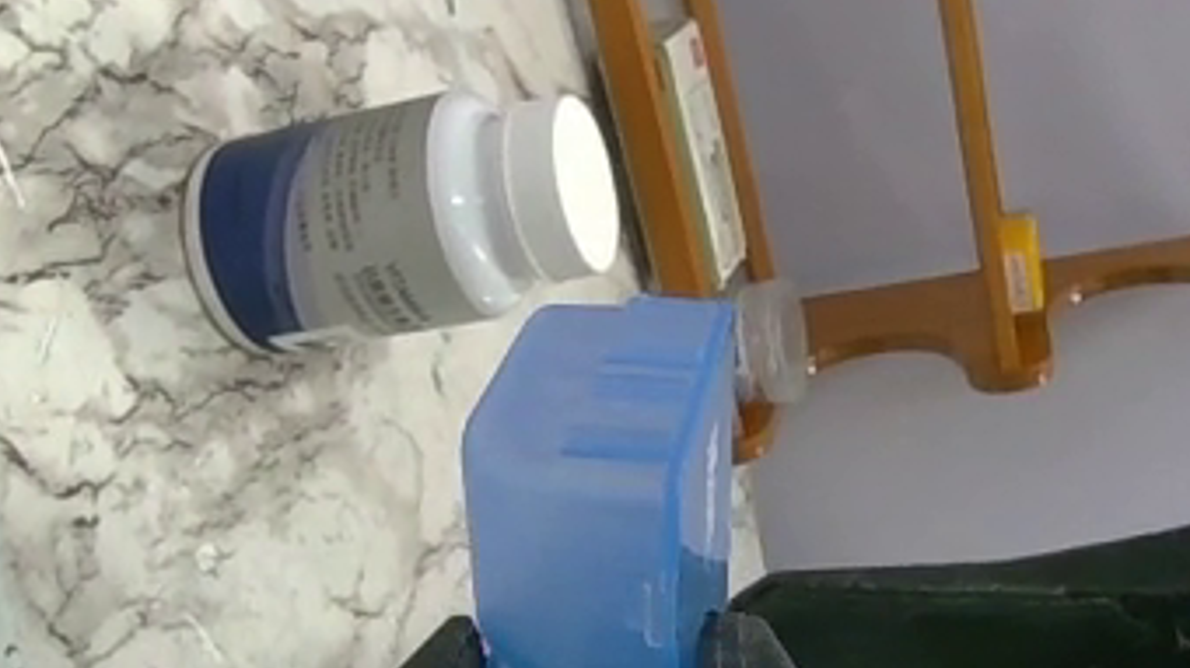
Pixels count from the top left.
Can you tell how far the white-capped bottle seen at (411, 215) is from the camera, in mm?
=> About 283 millimeters from the camera.
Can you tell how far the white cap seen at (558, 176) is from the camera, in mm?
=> About 280 millimeters from the camera.
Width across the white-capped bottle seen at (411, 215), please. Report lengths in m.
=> Roughly 0.046 meters.
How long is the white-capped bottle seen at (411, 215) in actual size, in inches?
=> It's 3.7 inches long.
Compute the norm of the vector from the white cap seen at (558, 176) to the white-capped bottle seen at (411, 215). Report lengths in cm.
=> Straight line: 3.2 centimeters.
